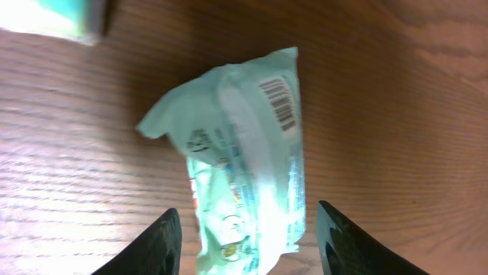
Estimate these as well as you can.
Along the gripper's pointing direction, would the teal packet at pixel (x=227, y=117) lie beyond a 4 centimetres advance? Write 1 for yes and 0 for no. 0
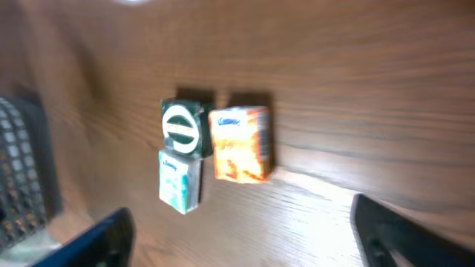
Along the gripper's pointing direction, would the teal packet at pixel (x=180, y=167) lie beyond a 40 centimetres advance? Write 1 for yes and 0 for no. 0
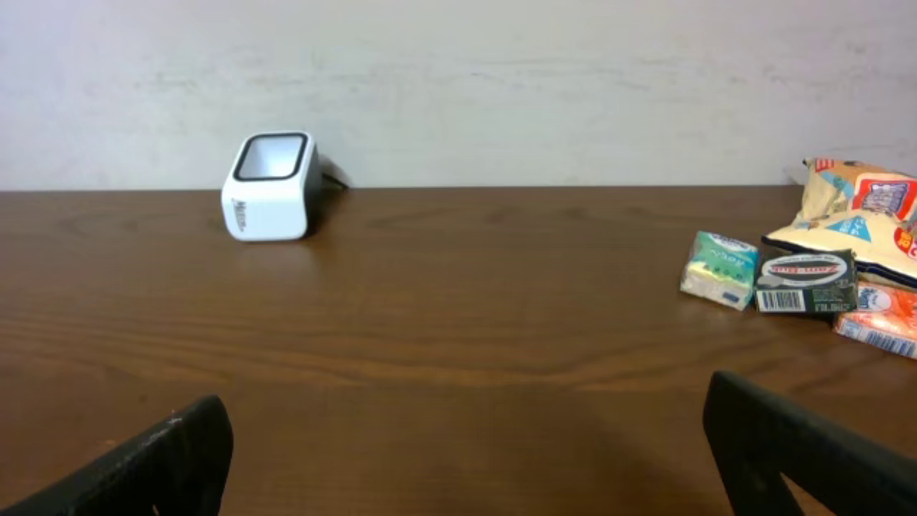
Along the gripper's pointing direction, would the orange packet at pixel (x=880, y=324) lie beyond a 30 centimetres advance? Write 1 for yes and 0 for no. 0
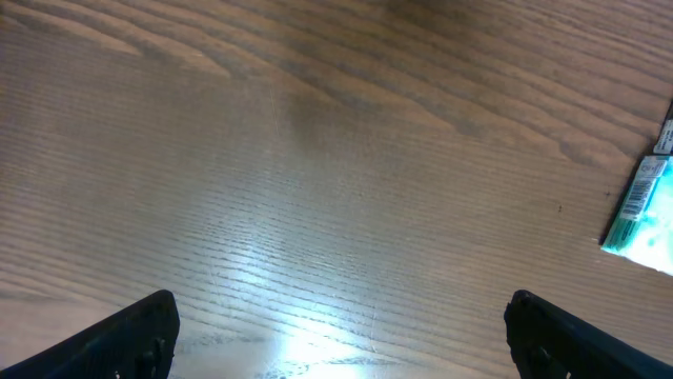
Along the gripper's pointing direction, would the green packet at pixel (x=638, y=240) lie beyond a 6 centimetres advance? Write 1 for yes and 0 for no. 1
